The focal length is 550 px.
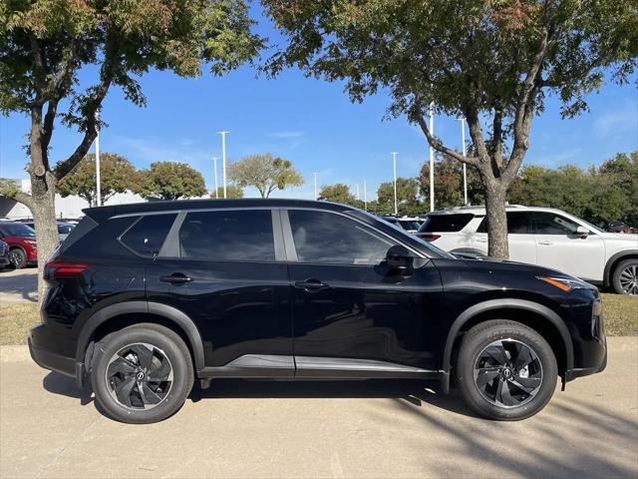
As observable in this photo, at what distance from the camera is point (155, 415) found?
4.45 metres

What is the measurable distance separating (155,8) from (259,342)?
473 cm

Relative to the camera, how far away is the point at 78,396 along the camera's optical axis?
5203mm

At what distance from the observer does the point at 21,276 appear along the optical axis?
1516cm

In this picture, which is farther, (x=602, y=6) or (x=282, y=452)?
(x=602, y=6)

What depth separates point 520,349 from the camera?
4414mm

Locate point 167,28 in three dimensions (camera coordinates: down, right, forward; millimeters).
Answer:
(-2907, -2082, 7543)

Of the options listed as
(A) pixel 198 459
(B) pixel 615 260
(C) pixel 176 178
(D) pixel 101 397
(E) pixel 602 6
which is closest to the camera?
(A) pixel 198 459

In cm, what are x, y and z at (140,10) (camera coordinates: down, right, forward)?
(-283, -221, 677)

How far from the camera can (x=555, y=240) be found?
34.1 ft

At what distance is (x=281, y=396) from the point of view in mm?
5066

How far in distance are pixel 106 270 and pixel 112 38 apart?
16.0 ft

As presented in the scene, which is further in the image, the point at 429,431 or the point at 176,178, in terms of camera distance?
the point at 176,178

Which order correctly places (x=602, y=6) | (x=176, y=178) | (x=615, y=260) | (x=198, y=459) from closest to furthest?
(x=198, y=459), (x=602, y=6), (x=615, y=260), (x=176, y=178)

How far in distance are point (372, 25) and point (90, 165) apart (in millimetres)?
42198

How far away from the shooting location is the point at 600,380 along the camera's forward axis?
5418 millimetres

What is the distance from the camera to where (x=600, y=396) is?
498 centimetres

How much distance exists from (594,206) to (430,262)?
39.8 metres

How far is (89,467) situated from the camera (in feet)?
12.2

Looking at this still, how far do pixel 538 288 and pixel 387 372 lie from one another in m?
1.39

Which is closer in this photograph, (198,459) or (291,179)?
(198,459)

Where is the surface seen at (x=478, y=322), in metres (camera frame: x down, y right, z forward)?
(0.69, 1.31, 4.50)

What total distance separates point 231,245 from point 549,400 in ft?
9.99
